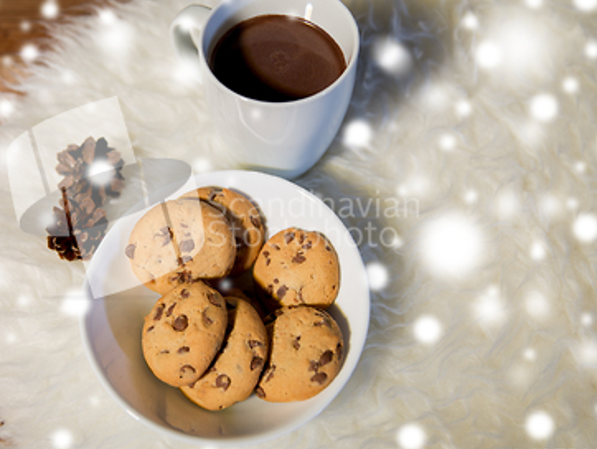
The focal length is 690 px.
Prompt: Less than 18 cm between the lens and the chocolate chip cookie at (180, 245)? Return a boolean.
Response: False

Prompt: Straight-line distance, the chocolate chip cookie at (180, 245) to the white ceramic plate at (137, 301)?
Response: Approximately 4.8 cm

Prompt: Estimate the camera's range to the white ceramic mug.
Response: Approximately 39.3 cm

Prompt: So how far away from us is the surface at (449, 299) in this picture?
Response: Approximately 45.1 cm

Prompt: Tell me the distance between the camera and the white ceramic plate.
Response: Approximately 41.1 cm

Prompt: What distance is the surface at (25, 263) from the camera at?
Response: Approximately 47.0 cm

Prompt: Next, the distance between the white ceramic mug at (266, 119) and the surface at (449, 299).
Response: Approximately 17.7 cm

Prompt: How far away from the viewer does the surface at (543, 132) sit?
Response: Approximately 49.1 cm

